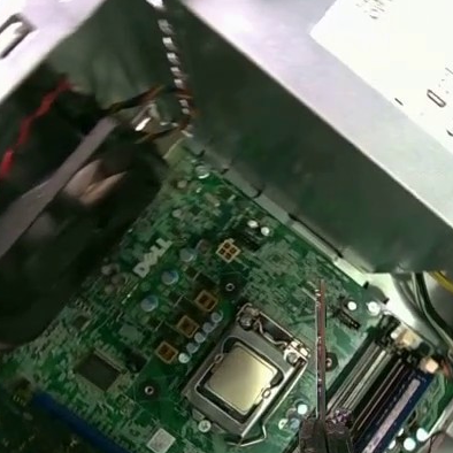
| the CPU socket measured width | 3in |
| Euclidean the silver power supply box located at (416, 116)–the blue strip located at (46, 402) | 9in |
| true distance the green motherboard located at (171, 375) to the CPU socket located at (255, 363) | 2in |
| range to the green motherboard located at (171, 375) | 10in |
